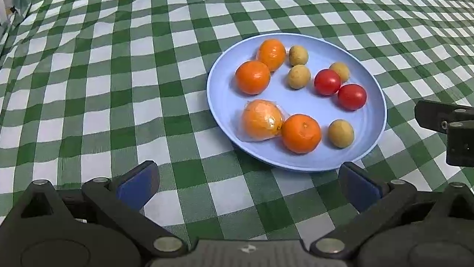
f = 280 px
<question>If both were moved onto an empty tray, which would take up less of its surface, the red tomato at (351, 94) or the light blue plate at (226, 101)?</question>
<answer>The red tomato.</answer>
<question>If a sorter got both items wrong, which would it have put in the 'large' bin: the red tomato at (351, 94) or the light blue plate at (226, 101)?</question>
<answer>The red tomato.</answer>
